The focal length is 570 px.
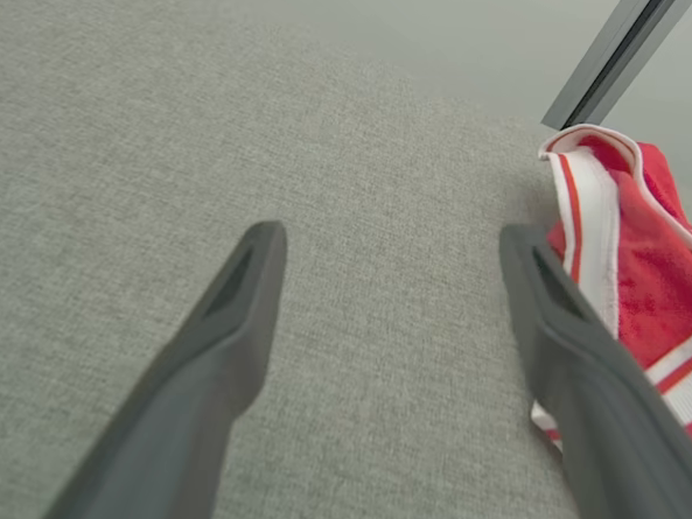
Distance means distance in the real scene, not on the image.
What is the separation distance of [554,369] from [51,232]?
0.158 meters

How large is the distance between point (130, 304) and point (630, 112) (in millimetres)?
662

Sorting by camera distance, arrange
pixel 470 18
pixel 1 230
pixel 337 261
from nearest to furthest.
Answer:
1. pixel 1 230
2. pixel 337 261
3. pixel 470 18

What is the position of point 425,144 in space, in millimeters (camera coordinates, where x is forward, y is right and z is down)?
(287, 41, -59)

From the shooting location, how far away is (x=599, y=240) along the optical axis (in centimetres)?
18.9

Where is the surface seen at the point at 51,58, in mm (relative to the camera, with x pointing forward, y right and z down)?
(239, -121, -83)

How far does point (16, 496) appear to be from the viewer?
0.135 metres

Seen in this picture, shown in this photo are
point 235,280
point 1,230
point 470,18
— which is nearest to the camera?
point 235,280

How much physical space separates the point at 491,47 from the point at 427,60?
7.6 centimetres

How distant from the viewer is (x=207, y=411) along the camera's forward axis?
75 mm

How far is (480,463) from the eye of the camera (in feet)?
0.562

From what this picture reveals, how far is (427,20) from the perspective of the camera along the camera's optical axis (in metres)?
0.616

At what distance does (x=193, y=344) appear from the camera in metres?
0.080

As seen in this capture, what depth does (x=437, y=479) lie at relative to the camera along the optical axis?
0.539 feet

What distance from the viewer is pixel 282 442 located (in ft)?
0.521

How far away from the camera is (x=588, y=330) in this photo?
0.254 feet

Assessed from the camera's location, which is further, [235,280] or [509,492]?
[509,492]

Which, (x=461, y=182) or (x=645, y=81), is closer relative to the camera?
(x=461, y=182)

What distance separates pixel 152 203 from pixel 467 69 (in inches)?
21.00

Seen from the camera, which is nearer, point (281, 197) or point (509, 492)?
point (509, 492)

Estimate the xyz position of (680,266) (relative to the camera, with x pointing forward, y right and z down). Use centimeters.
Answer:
(17.3, 10.7, 0.3)

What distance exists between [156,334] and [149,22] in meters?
0.191

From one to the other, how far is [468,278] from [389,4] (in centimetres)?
48.7
